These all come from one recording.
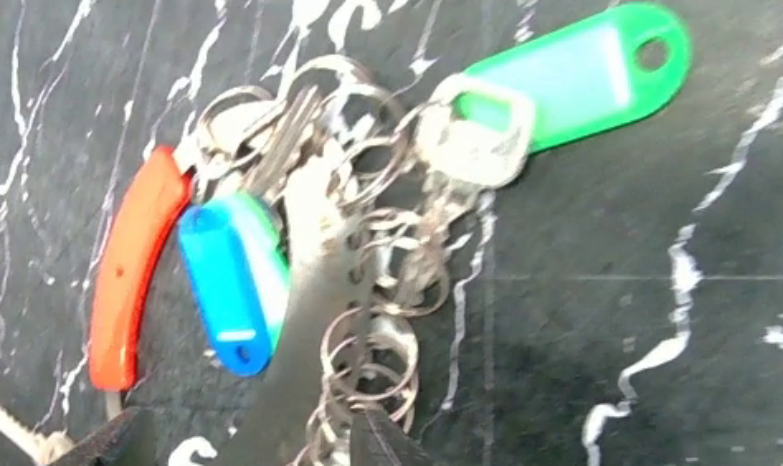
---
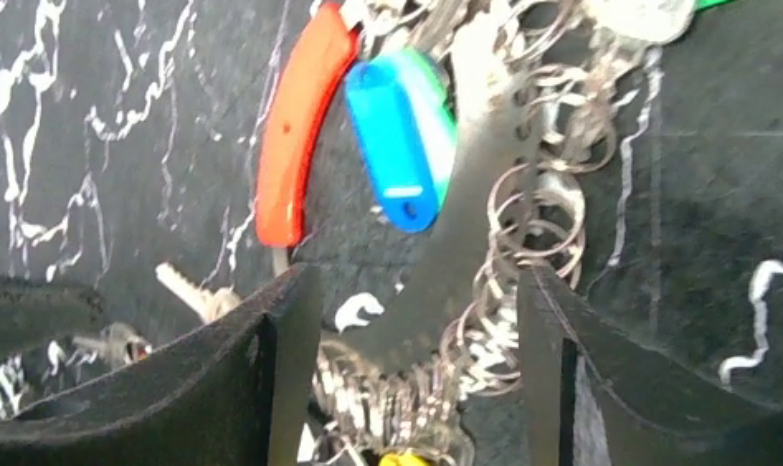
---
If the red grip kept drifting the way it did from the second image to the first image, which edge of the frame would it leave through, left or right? left
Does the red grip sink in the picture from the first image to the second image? no
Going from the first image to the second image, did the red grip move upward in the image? yes
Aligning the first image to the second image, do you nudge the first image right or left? right
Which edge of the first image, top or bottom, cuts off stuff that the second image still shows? bottom
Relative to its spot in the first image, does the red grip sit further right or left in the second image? right
